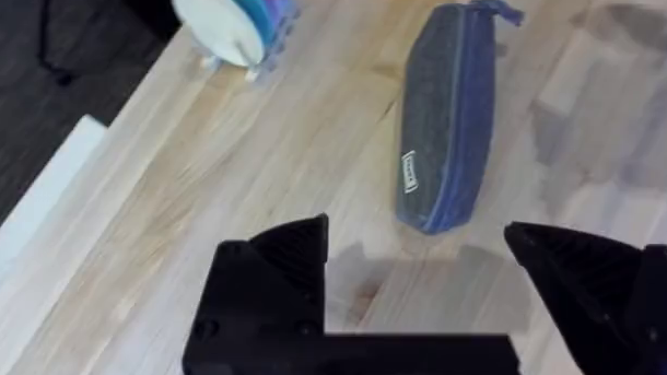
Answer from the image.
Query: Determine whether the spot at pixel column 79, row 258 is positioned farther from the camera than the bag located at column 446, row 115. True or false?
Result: true
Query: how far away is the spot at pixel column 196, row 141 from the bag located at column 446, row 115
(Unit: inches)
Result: 11.7in
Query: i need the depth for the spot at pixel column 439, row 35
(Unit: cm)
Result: 38.6cm
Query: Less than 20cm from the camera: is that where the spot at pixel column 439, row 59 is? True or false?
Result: false
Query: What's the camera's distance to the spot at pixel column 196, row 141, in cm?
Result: 48.0cm
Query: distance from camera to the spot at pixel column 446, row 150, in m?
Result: 0.327m
